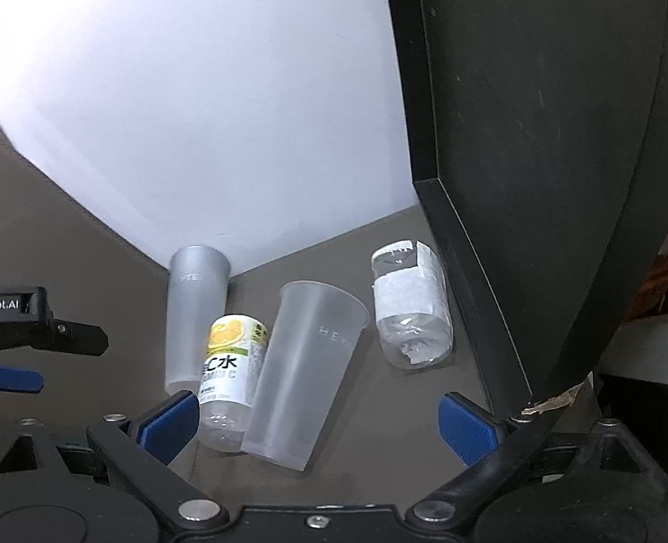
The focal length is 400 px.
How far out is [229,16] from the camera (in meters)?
0.332

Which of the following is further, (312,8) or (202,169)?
(202,169)

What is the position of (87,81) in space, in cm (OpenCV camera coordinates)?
(-28.0, -22.6, 35.9)

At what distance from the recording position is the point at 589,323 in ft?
0.439

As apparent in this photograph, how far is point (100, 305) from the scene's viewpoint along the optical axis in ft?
1.277

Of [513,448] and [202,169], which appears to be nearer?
[513,448]

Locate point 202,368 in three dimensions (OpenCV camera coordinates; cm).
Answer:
(-12.8, 9.4, 36.7)

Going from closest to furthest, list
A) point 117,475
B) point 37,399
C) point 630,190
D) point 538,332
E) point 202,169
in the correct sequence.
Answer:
point 117,475 → point 630,190 → point 538,332 → point 37,399 → point 202,169

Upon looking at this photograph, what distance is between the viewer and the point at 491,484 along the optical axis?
0.061 meters

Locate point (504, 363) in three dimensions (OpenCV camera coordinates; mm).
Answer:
(119, 62, 255)

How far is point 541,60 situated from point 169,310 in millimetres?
421

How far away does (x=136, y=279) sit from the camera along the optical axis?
0.454 metres

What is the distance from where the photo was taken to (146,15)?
12.60 inches

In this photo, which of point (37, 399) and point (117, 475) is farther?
point (37, 399)

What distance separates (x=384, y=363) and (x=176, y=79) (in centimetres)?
35.9

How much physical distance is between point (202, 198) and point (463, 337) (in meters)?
0.348

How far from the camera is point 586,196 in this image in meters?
0.133

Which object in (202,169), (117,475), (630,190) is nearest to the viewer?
(117,475)

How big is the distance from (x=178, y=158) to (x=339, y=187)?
0.197 m

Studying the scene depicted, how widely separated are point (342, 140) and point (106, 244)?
30.9cm

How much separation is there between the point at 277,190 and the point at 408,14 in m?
0.255

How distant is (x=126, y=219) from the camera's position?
491 mm

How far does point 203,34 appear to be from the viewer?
0.342 metres
